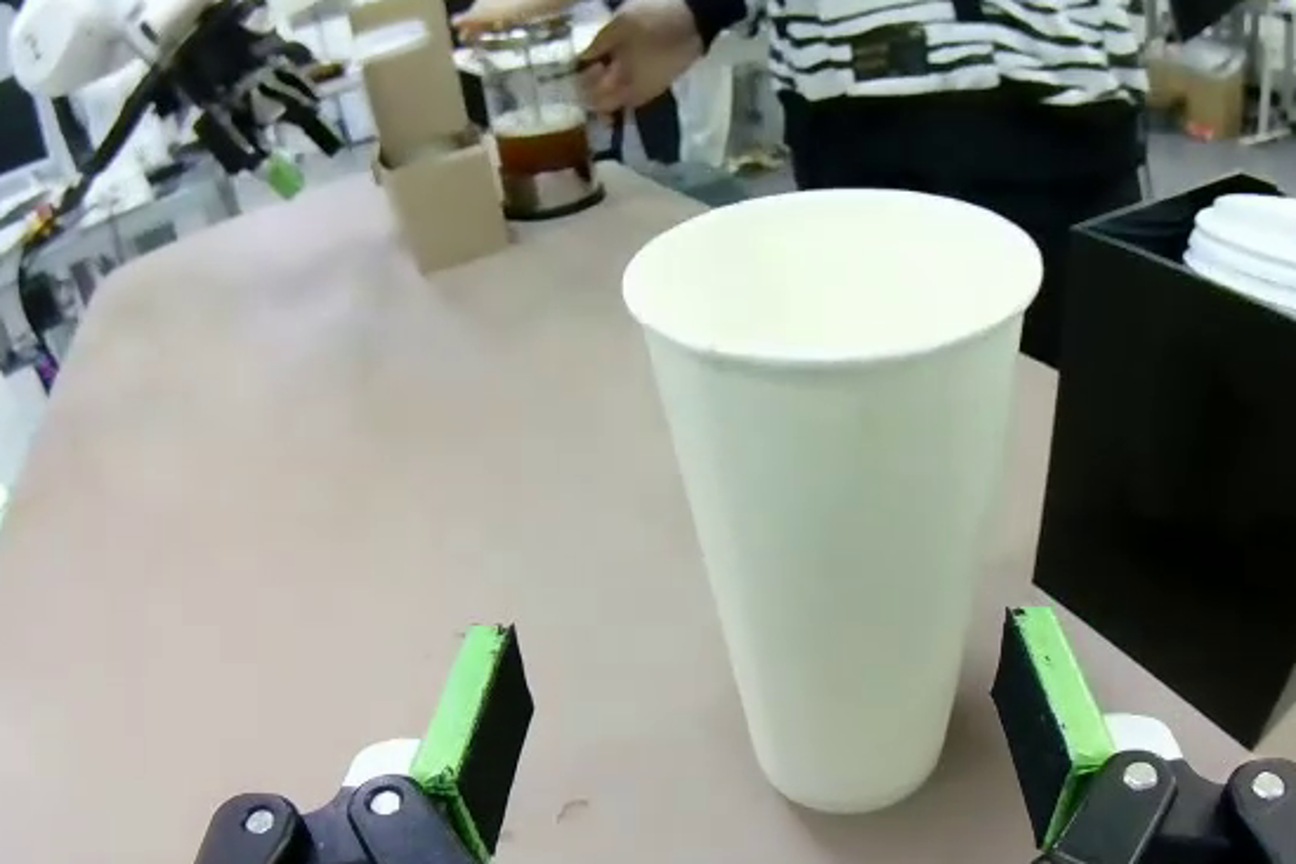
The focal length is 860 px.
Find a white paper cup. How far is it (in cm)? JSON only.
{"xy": [770, 298], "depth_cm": 21.8}
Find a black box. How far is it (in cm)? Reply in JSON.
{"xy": [1226, 440], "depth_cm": 21.0}
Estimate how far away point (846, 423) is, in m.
0.153
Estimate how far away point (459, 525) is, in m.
0.385
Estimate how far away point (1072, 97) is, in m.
0.558
